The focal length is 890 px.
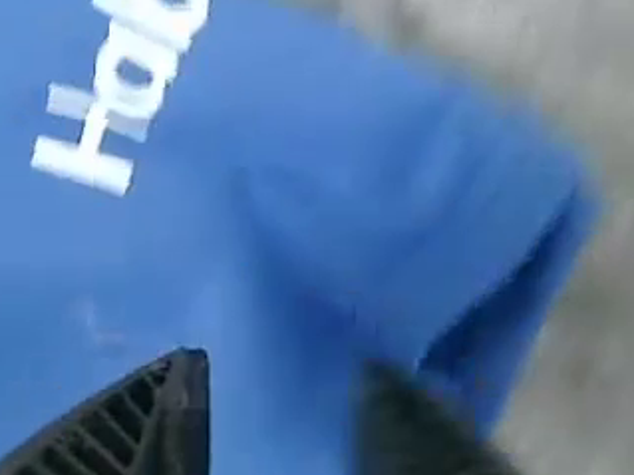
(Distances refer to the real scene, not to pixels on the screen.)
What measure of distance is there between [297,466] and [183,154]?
0.07m

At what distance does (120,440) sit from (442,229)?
0.09 m

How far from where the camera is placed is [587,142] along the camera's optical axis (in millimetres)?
203

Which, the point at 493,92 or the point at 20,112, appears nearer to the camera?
the point at 20,112

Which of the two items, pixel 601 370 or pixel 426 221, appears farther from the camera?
pixel 601 370

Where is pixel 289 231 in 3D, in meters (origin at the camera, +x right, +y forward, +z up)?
(-0.006, 0.180, 0.001)

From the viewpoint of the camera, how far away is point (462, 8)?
0.20 m

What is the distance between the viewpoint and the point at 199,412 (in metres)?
0.12

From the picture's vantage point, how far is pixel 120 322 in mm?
174

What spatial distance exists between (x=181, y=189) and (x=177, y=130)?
12mm

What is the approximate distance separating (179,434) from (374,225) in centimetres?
7.4

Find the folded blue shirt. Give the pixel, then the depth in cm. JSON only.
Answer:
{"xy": [14, 253], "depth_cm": 17.1}

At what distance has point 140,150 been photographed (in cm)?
17.5

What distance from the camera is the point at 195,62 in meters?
0.18

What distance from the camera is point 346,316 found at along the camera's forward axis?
180 millimetres

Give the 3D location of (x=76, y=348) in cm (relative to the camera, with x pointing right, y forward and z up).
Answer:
(-4.7, 17.3, -2.2)

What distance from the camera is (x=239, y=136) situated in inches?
7.04
